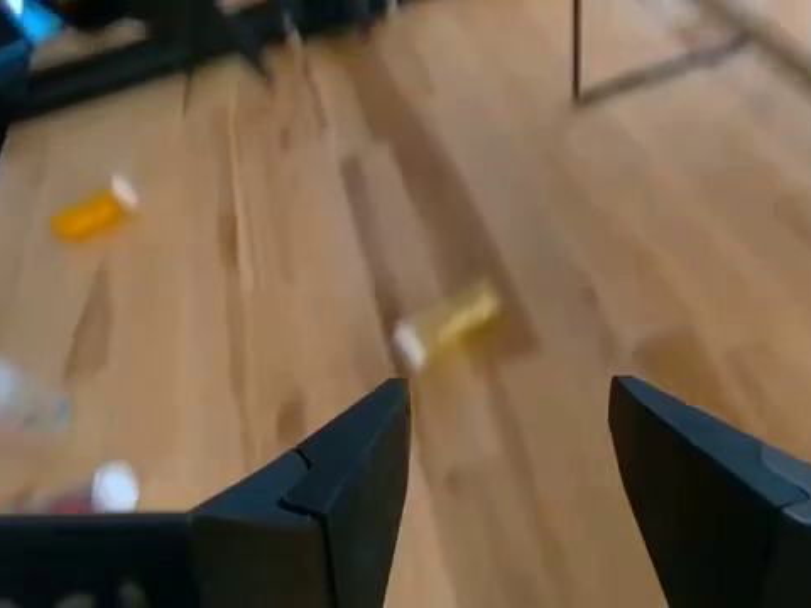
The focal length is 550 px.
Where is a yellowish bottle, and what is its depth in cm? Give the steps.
Position in the image: (105, 210)
Edges: (60, 237), (132, 189)
Size in the image = √((132 - 60)² + (237 - 189)²) = 87 px
Real size ≈ 6.6 cm
Depth = focal length × real size / size in the image = 550 × 6.6 / 87 = 41.7 cm
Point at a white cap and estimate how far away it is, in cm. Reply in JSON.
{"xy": [115, 490], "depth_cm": 28.9}
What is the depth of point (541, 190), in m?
0.392
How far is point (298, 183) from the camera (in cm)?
43.5
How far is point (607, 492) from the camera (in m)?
0.268
